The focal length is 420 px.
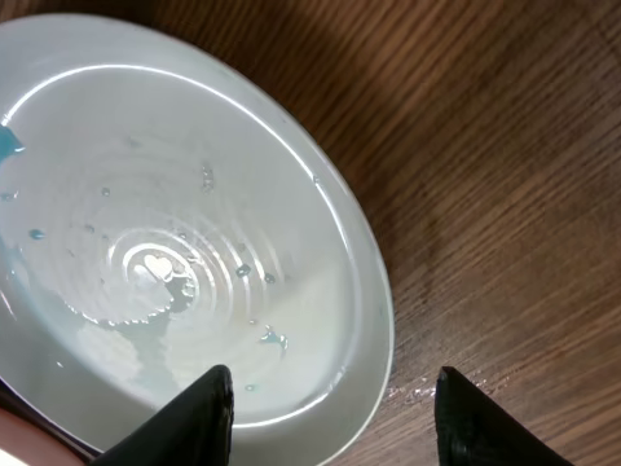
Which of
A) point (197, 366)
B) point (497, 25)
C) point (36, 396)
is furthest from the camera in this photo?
point (36, 396)

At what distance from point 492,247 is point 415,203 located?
0.091 ft

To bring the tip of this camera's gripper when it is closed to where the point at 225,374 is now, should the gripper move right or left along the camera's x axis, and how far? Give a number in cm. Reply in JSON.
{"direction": "left", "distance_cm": 2.3}

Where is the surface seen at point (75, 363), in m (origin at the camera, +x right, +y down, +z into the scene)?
(-0.108, 0.060, 0.200)

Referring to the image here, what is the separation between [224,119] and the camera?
5.13 inches

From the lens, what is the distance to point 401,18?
0.111m

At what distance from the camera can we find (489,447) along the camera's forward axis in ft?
0.202

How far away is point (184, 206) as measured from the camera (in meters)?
0.147

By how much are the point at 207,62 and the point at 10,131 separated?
0.286 ft

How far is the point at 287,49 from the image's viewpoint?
12.2 centimetres

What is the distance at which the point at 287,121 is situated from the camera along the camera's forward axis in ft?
0.404

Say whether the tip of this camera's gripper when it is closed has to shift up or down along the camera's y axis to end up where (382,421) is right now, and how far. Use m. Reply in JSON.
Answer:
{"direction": "down", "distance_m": 0.042}

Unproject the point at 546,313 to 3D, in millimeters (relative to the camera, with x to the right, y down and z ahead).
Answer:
(77, 26, 132)

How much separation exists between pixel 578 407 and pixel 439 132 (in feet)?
0.360

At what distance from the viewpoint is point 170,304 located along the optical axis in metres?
0.169

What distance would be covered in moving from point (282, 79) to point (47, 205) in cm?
10.7

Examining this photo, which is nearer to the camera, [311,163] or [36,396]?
[311,163]

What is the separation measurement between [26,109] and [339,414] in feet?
0.516

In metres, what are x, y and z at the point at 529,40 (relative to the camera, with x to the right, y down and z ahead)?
(0.056, -0.049, 0.104)

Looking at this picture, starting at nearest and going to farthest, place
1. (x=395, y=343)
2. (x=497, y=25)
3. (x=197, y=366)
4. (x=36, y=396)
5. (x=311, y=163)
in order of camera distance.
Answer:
(x=497, y=25) → (x=311, y=163) → (x=395, y=343) → (x=197, y=366) → (x=36, y=396)

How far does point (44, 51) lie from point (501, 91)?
13.8cm

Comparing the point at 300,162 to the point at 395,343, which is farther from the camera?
the point at 395,343

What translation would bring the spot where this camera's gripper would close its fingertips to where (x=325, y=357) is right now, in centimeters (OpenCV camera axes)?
(0.1, 1.2, 6.3)

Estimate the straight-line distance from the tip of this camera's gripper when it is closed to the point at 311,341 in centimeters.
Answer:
6.2

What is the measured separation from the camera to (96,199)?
15.7 centimetres

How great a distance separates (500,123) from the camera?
0.114 meters

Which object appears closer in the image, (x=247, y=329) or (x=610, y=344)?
(x=610, y=344)
